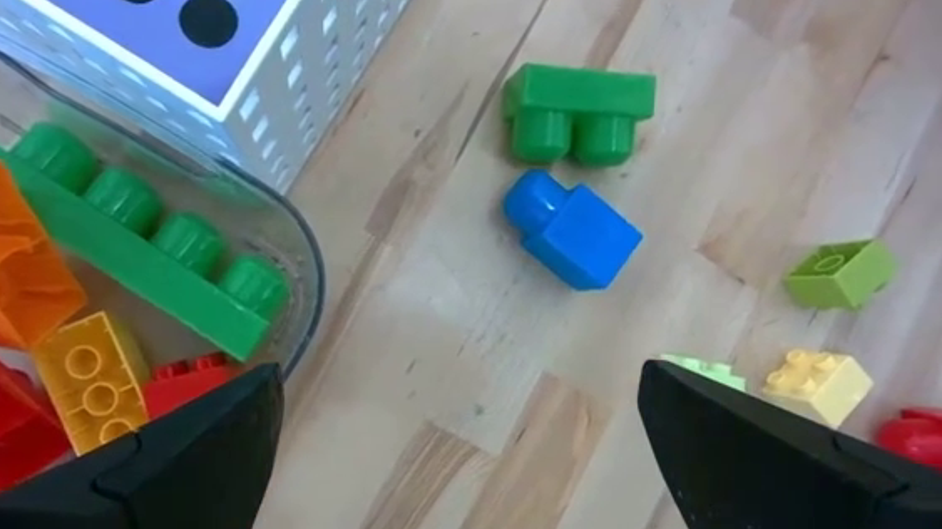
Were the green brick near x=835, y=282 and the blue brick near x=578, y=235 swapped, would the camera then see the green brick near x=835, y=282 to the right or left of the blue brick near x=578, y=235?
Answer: Left.
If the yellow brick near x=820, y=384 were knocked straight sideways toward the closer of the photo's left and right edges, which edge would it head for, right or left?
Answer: Right.
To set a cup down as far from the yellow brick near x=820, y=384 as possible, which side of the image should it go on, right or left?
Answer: Left.
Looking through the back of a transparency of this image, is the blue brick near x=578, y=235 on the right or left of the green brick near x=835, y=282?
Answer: Right.
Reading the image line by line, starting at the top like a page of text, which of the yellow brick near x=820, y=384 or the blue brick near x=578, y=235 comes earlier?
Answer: The blue brick.
